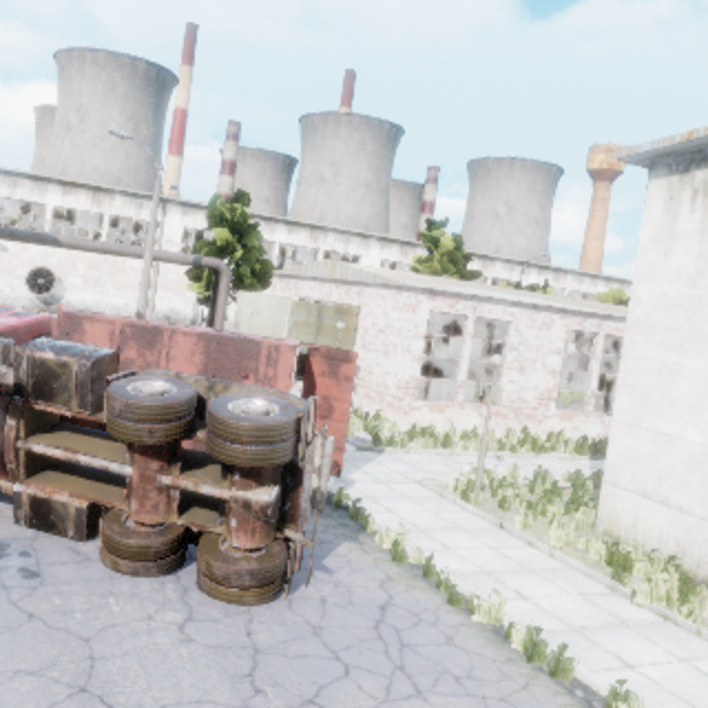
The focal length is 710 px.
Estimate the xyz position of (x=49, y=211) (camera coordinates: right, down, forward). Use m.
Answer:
(-22.17, -10.36, 48.60)

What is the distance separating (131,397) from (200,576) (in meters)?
2.72

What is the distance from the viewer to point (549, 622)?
11155mm

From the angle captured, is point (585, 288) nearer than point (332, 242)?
No

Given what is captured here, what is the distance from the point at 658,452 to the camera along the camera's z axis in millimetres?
14528

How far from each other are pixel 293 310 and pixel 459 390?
6662mm

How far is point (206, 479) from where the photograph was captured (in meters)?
10.4

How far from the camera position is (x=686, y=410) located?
14062 mm

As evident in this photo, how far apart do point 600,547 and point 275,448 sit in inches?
318

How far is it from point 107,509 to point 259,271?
2778 cm

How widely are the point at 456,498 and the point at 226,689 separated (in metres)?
9.66

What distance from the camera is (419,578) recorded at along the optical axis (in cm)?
1197

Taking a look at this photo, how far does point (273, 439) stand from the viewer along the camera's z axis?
9321 millimetres

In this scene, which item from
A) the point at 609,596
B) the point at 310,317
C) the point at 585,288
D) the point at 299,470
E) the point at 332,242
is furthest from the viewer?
the point at 585,288

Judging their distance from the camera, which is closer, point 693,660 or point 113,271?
point 693,660

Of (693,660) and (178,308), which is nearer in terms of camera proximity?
(693,660)

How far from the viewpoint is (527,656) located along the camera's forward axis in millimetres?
9667

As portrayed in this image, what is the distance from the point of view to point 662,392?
1453 centimetres

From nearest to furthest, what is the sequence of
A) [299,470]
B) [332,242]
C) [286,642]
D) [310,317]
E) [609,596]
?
[286,642]
[299,470]
[609,596]
[310,317]
[332,242]

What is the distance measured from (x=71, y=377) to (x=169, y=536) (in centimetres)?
277

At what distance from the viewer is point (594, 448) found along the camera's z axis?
86.8 ft

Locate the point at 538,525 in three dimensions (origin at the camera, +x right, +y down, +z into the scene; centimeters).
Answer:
(391, 368, 1624)

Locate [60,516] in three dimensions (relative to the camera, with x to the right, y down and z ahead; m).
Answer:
(-4.68, 2.55, 10.93)
